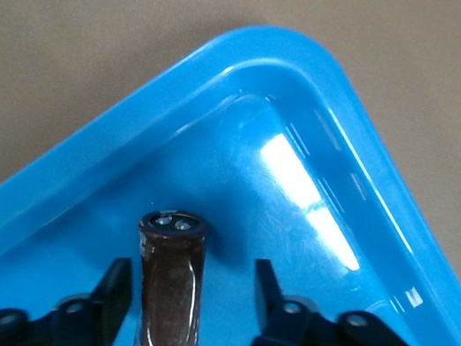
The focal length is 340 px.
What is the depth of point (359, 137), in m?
0.125
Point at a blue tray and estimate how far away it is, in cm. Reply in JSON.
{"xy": [253, 137], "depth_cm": 15.2}
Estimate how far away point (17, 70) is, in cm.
14.7
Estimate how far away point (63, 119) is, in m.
0.152
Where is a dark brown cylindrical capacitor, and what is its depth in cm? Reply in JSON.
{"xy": [172, 235], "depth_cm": 13.0}
